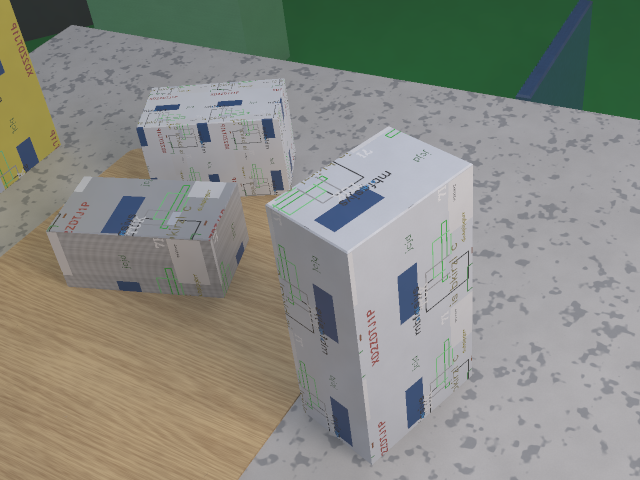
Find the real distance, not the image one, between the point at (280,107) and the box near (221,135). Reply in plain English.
The Euclidean distance from the point at (280,107) to the box near (221,135) measures 5.3 centimetres.
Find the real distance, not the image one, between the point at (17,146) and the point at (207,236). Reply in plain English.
The Euclidean distance from the point at (17,146) to the point at (207,236) measures 27.9 centimetres.
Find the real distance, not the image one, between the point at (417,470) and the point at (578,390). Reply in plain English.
The Euclidean distance from the point at (417,470) to the point at (578,390) measures 11.7 centimetres.
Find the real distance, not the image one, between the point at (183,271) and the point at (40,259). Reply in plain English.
The Euclidean distance from the point at (183,271) to the point at (40,259) measures 14.5 centimetres.
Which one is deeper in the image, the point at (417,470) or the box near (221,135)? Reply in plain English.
Between the box near (221,135) and the point at (417,470), the greater distance from the camera belongs to the box near (221,135).
